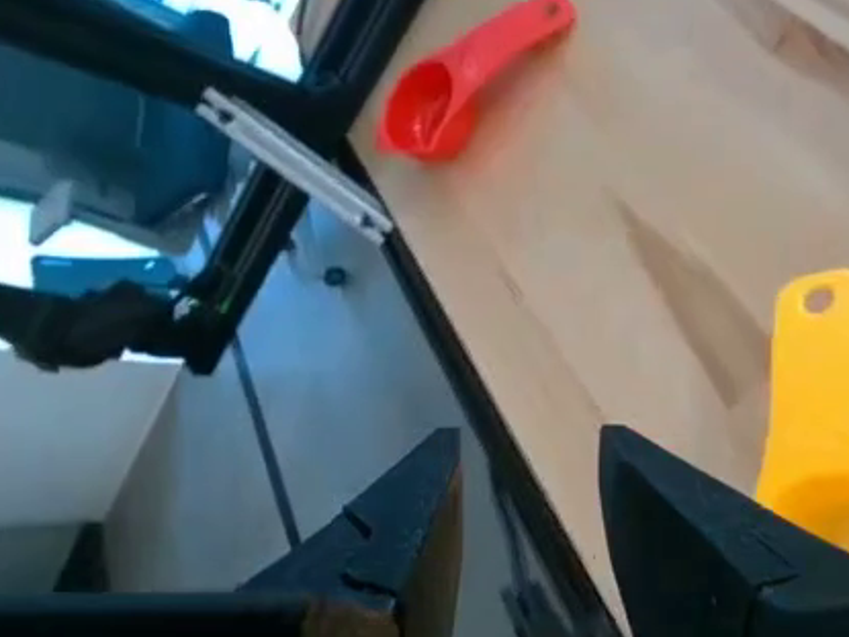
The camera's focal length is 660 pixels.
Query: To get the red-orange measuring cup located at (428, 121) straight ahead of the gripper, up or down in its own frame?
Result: To aim directly at the red-orange measuring cup located at (428, 121), the end effector must shift, in its own frame, up.
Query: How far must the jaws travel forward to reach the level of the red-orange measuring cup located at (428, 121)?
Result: Something like 13.4 inches.
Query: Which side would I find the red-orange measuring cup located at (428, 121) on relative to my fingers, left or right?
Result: It's left for the red-orange measuring cup located at (428, 121).
